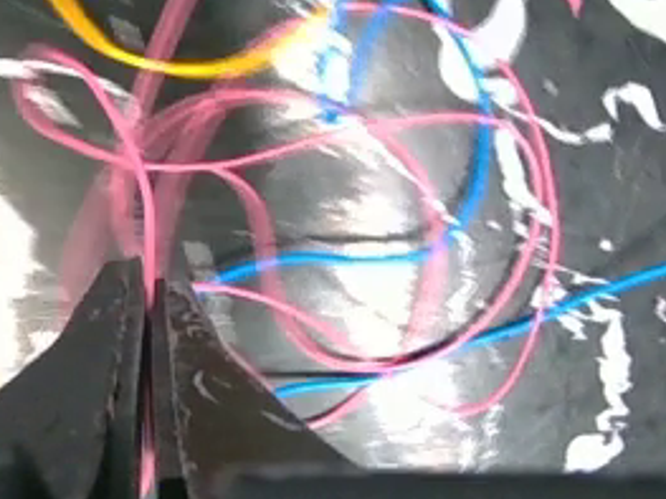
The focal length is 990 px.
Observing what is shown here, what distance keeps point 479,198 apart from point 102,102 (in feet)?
0.295

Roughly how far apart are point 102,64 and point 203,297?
0.059 metres

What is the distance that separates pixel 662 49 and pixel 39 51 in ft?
0.464

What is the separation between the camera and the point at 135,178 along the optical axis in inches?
8.86

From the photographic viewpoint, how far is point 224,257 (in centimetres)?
23.2

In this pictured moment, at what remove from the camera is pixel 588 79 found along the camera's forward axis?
23.4cm

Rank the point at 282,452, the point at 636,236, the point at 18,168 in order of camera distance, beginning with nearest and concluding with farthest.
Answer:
the point at 282,452
the point at 18,168
the point at 636,236

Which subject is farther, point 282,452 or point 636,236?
point 636,236

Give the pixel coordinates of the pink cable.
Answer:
[370, 130]

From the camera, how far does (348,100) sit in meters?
0.227

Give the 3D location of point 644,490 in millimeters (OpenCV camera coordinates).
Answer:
(10, 8, 36)

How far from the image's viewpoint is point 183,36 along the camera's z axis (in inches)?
8.64

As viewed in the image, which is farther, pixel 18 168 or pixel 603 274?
pixel 603 274

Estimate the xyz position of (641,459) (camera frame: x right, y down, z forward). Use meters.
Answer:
(0.072, 0.050, 0.255)

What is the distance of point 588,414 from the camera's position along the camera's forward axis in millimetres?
251

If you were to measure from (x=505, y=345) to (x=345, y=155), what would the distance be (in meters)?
0.059

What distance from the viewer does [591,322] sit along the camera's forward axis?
0.809 feet

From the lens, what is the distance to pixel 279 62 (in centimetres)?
22.4
